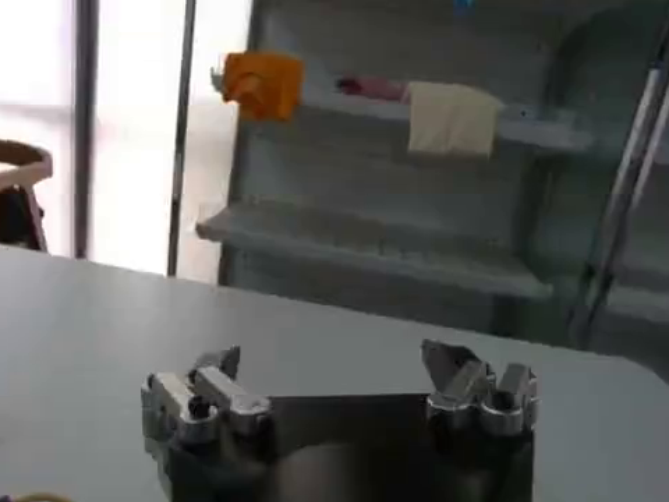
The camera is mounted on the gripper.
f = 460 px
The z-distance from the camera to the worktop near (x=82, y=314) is 0.488m.
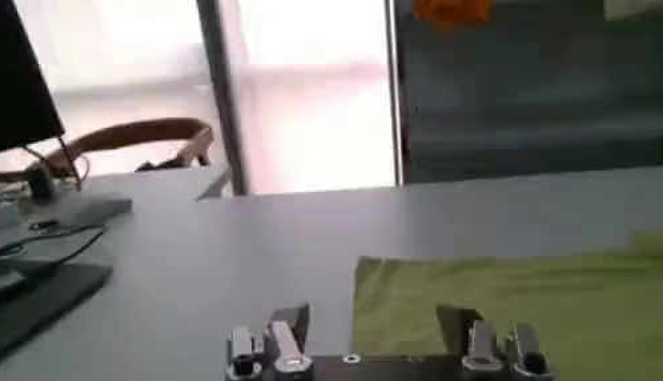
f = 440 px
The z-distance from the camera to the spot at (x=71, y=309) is 0.440m.
